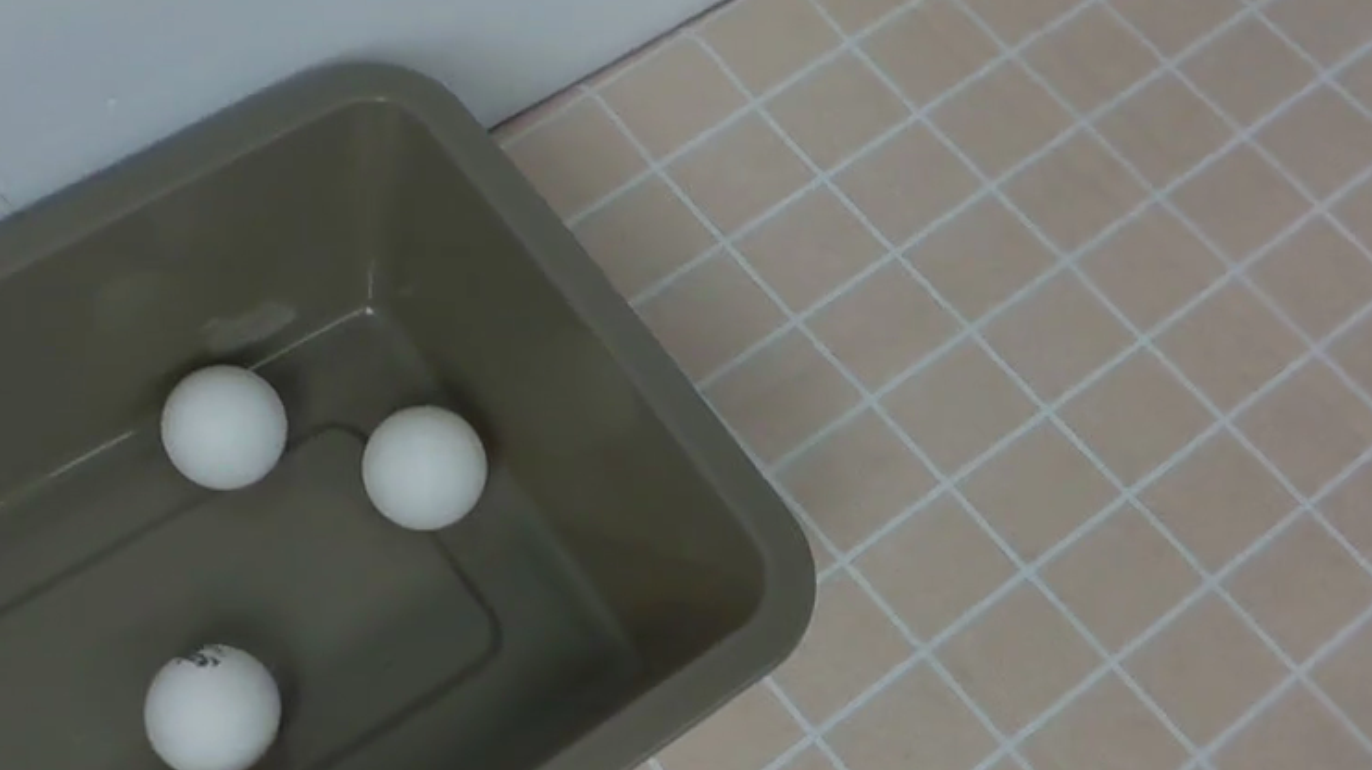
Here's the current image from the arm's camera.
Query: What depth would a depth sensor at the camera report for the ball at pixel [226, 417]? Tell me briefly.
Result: Around 524 millimetres.
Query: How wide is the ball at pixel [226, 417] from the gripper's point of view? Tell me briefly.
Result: Something like 39 millimetres.
